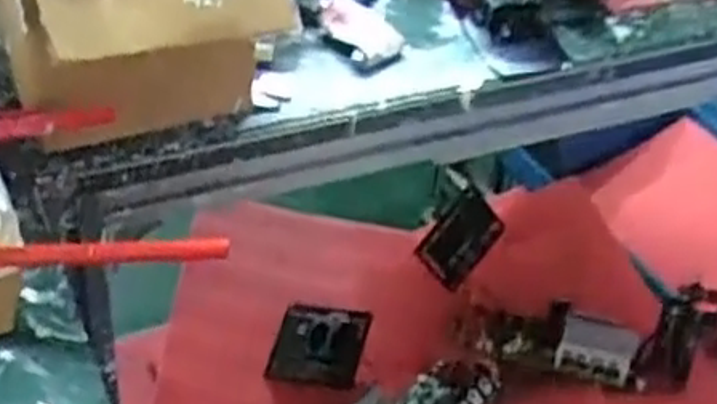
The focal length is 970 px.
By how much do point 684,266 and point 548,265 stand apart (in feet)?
1.780

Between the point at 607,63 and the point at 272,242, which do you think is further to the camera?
the point at 272,242

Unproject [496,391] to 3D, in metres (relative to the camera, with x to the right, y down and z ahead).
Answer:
(0.133, 0.187, 0.990)

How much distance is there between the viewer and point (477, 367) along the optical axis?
104.3cm

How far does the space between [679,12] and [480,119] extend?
0.161m

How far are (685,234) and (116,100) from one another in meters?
1.255

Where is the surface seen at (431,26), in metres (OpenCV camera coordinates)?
(0.051, -0.128, 0.726)

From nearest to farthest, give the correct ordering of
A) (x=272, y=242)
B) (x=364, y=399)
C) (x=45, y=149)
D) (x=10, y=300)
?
(x=10, y=300) < (x=45, y=149) < (x=364, y=399) < (x=272, y=242)

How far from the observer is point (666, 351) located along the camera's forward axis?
1.024m

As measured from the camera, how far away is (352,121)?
0.631 m

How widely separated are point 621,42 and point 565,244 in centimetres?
51.4

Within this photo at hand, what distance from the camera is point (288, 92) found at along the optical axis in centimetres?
65.0

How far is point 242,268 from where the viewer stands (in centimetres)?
103.2

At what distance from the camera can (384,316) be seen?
1.091m

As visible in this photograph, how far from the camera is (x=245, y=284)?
3.376ft

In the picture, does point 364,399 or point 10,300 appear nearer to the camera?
point 10,300

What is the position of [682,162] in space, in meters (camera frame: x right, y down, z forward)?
(0.460, -0.057, 1.493)

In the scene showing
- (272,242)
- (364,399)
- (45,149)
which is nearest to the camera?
(45,149)

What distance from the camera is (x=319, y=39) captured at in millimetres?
710

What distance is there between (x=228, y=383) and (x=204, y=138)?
461 mm

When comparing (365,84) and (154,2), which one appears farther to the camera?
(365,84)

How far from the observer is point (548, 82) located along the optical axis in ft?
2.235

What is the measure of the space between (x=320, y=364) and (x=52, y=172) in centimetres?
51.7
